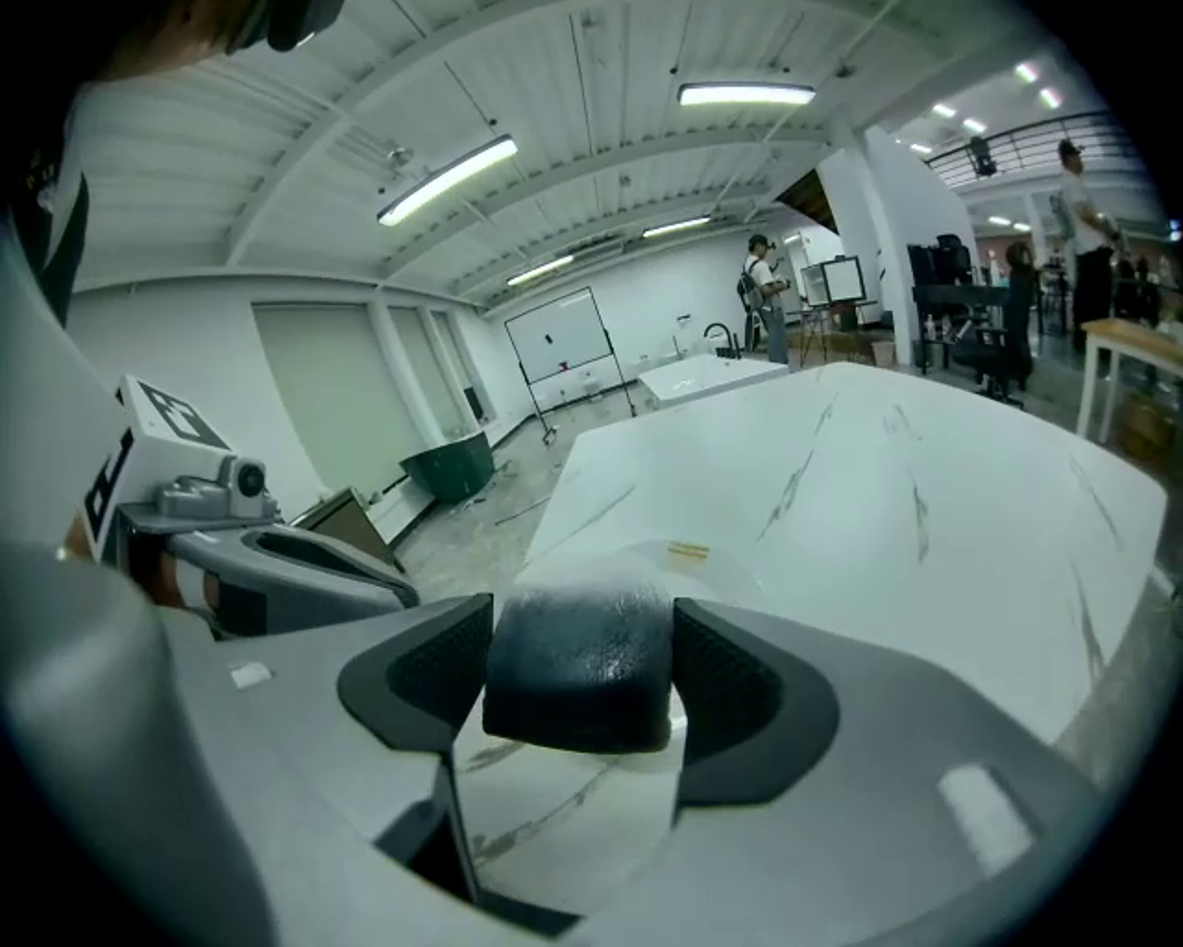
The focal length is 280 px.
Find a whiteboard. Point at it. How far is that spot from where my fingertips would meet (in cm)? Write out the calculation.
Where the fingertips would meet: at (570, 594), depth ≈ 10.7 cm
Whiteboard: at (557, 337), depth ≈ 351.3 cm
Ahead = object depth - fingertip depth = 351.3 - 10.7 = 340.6 cm
Right of the fingertips ≈ -40.2 cm
Down from the fingertips ≈ -172.5 cm
Total distance = √(ahead² + right² + down²) = √(340.6² + (-40.2)² + (-172.5)²) = 383.9 cm
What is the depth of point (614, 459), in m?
0.471
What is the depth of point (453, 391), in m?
4.123
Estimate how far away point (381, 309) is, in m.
2.770
